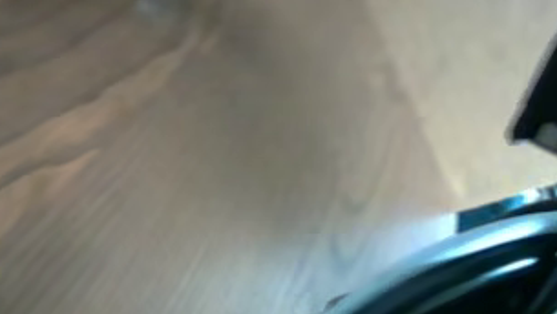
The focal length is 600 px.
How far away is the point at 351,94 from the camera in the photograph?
26.26 inches

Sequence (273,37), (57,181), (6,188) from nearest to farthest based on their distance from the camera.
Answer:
(6,188) < (57,181) < (273,37)

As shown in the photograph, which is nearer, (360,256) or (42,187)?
(42,187)

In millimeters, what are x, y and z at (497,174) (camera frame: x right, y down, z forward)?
(335, 29, 937)

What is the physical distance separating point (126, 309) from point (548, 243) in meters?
0.199

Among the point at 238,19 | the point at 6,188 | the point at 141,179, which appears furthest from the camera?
the point at 238,19

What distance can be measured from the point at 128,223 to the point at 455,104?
71.2 cm

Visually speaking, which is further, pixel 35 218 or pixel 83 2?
pixel 83 2

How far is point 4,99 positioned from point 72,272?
7.8cm

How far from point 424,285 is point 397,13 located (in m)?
0.802

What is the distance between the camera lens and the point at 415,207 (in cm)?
74.6

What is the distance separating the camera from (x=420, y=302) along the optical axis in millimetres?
107

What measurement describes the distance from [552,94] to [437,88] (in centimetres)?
71.5

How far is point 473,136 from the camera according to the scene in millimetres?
918

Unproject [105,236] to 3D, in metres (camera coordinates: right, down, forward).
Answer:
(-0.080, 0.037, 0.266)

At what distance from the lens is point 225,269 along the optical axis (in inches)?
13.47

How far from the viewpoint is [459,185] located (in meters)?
0.963

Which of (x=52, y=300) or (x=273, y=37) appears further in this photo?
(x=273, y=37)

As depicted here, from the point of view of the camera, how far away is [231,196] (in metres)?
0.373

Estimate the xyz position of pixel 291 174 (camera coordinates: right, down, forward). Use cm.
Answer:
(0.9, 1.4, 46.4)

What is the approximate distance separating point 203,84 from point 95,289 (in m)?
0.178

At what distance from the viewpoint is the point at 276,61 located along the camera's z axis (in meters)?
0.512

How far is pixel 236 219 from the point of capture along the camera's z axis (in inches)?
14.59
